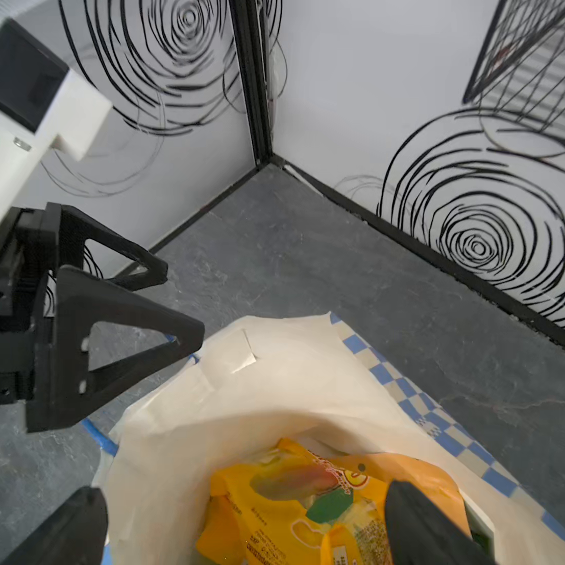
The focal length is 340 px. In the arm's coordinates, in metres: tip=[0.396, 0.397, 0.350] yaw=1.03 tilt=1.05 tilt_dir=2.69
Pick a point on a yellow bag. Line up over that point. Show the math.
Yellow bag: at (294, 532)
Spot straight below the gripper: (280, 525)
Error right in the image ≈ 0.010 m
Error up in the image ≈ -0.003 m
Image right, in the arm's axes = (cos(yaw), sin(yaw)) = (cos(1.03), sin(1.03)) = (0.515, 0.857)
Image up, in the arm's axes = (-sin(yaw), cos(yaw)) = (-0.857, 0.515)
Move = error right × image right + error up × image up = 0.010 × (0.515, 0.857) + (-0.003) × (-0.857, 0.515) = (0.008, 0.007) m
New position = tip + move = (0.396, 0.397) + (0.008, 0.007) = (0.404, 0.404) m
Length of the move = √(0.008² + 0.007²) = 0.011 m
Lined up before moving (within 0.02 m)? 0.011 < 0.02, so yes
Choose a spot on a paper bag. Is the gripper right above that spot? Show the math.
Paper bag: at (280, 377)
Spot straight below the gripper: (280, 525)
Error right in the image ≈ 0.008 m
Error up in the image ≈ 0.092 m
Image right, in the arm's axes = (cos(yaw), sin(yaw)) = (cos(1.03), sin(1.03)) = (0.515, 0.857)
Image up, in the arm's axes = (-sin(yaw), cos(yaw)) = (-0.857, 0.515)
Move = error right × image right + error up × image up = 0.008 × (0.515, 0.857) + 0.092 × (-0.857, 0.515) = (-0.075, 0.054) m
New position = tip + move = (0.396, 0.397) + (-0.075, 0.054) = (0.321, 0.451) m
Length of the move = √((-0.075)² + 0.054²) = 0.092 m
Lined up (within 0.02 m)? 0.092 ≥ 0.02, so no
